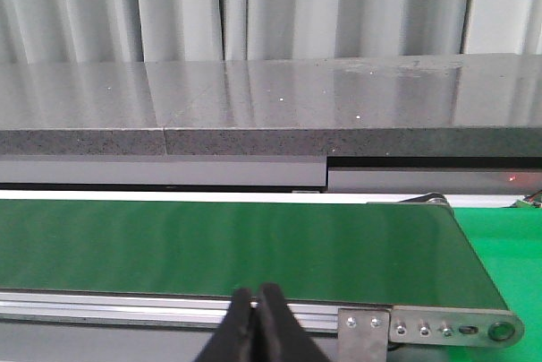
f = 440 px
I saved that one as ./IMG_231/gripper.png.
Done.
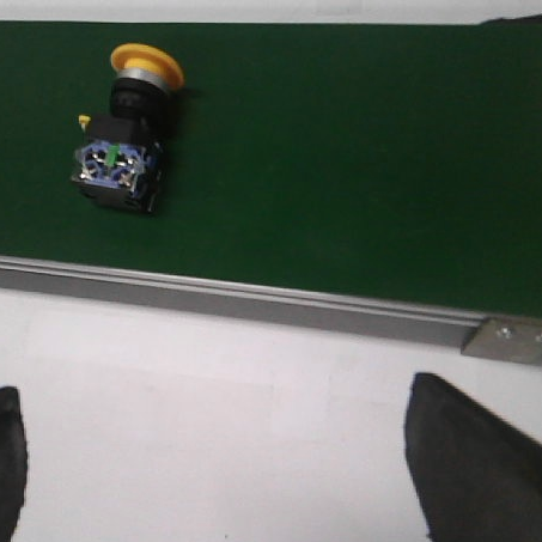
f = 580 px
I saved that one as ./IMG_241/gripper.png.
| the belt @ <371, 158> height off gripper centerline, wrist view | up: 2 cm |
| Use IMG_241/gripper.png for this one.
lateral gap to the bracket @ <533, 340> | right: 14 cm |
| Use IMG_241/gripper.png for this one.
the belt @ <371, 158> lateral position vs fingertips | right: 7 cm |
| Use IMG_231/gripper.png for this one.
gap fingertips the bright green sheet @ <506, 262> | 40 cm |
